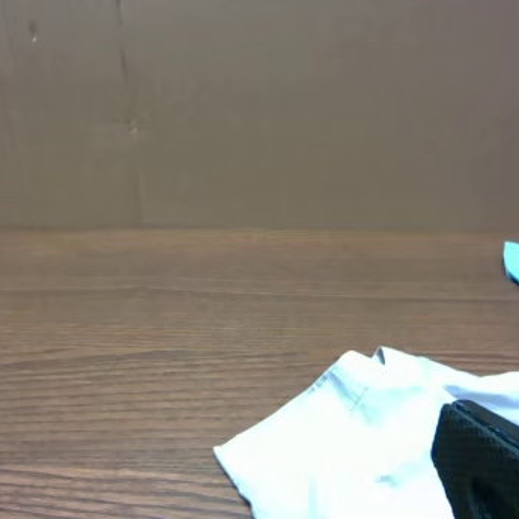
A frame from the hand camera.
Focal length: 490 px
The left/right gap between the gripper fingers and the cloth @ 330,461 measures 3 inches to the right.
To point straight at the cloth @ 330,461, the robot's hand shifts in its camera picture down.
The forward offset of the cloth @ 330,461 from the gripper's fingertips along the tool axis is 6 inches.
